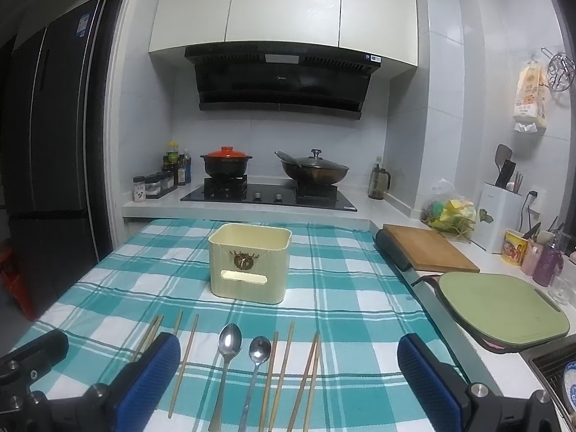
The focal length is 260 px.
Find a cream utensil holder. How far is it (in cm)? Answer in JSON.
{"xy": [248, 256], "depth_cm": 50.0}
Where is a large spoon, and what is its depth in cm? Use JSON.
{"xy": [231, 335], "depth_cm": 41.8}
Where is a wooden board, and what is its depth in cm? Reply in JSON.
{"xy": [426, 248], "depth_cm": 68.9}
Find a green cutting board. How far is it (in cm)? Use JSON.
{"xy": [505, 308], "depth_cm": 42.4}
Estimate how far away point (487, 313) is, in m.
0.408
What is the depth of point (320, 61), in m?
0.955
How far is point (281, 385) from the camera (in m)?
0.352
